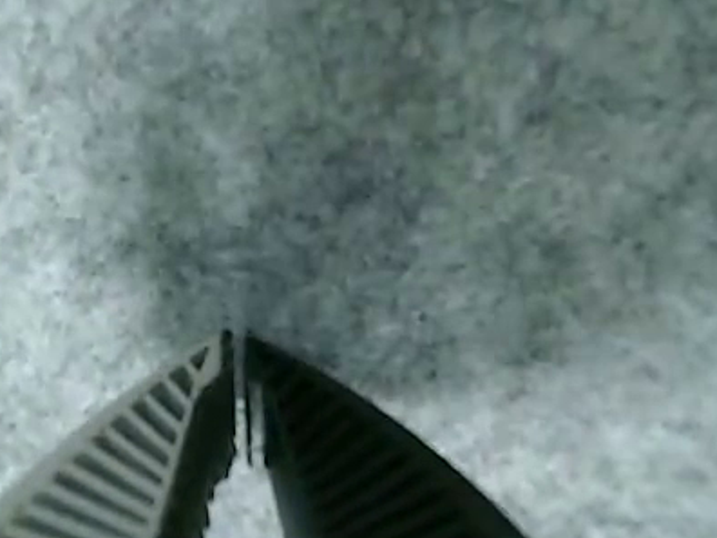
Query: Pixel <391, 214> is how far from the camera in m?
Result: 0.130 m
Query: Distance of pixel <643, 145> from the lens in m?
Result: 0.126 m
Query: Between pixel <89, 55> and pixel <643, 145>, what's the distance in m?
Result: 0.084 m
Query: Need the closer of pixel <218, 455> and pixel <299, 325> to the camera.
Result: pixel <218, 455>
Query: Give an estimate of the distance between pixel <391, 214> and pixel <218, 455>. I need it in m.
Result: 0.045 m
Query: i need the depth for pixel <491, 243>
I need it in m.
Result: 0.131 m
Query: I need to know: is pixel <515, 238> over 0.06 m from the camera?
Result: yes
Query: How far back from the lens is pixel <89, 55> in m?
Result: 0.120 m
